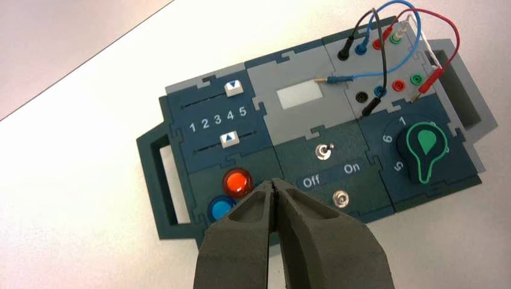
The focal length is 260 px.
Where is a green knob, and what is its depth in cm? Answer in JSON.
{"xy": [423, 147], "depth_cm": 26.2}
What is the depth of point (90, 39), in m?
0.425
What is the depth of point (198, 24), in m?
0.424
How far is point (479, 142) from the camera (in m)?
0.368
